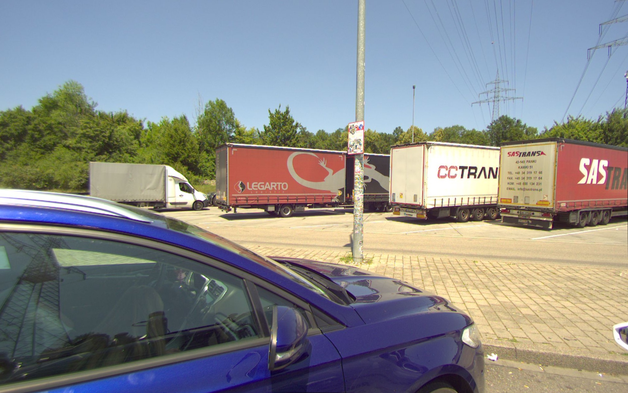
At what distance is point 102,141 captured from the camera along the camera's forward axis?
36.8 metres

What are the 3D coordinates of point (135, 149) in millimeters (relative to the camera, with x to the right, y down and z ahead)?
(-22325, -5852, 39704)

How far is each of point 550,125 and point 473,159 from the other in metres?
29.0

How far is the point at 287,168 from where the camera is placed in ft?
62.5

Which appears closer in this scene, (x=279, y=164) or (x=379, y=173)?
(x=279, y=164)

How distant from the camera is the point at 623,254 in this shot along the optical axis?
28.0 ft

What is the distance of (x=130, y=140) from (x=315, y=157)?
31322 millimetres

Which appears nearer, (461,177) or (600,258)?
(600,258)

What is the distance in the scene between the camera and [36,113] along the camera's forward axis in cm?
4195

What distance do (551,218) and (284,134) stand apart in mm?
32346

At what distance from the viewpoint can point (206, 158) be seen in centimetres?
4262

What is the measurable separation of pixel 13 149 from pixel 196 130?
805 inches

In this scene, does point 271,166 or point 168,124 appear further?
point 168,124

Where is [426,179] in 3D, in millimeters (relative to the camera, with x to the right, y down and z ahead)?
(5444, -919, 15937)

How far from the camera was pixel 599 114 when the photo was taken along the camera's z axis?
3647 cm

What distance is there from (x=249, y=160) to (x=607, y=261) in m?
15.1

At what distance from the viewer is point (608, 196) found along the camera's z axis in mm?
17213

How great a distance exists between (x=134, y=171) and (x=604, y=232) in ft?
84.0

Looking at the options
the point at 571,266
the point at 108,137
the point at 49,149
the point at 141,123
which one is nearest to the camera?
the point at 571,266

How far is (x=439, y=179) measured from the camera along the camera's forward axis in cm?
1638

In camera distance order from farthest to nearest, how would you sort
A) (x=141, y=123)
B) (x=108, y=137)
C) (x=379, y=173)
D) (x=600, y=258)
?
1. (x=141, y=123)
2. (x=108, y=137)
3. (x=379, y=173)
4. (x=600, y=258)

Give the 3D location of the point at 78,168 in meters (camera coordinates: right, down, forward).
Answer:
(-21.10, -2.56, 28.62)

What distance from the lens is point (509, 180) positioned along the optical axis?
1587cm
